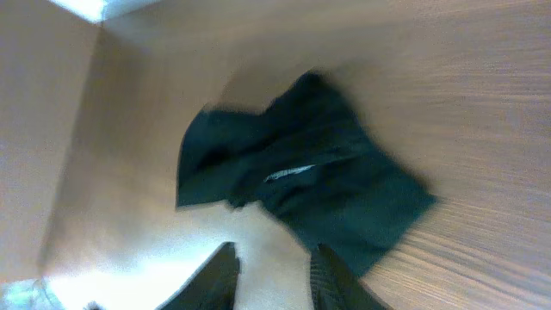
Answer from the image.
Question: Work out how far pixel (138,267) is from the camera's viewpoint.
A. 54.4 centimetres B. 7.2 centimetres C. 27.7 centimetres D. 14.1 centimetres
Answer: A.

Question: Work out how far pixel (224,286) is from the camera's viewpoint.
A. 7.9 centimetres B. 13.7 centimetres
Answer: A.

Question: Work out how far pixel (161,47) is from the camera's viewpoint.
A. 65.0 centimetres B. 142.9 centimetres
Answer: A.

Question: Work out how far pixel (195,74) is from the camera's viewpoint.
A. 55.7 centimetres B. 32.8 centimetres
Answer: A.

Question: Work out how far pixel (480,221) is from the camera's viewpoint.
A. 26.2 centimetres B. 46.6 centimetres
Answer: A.

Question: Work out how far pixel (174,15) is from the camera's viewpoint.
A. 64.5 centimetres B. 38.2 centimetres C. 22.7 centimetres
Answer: A.

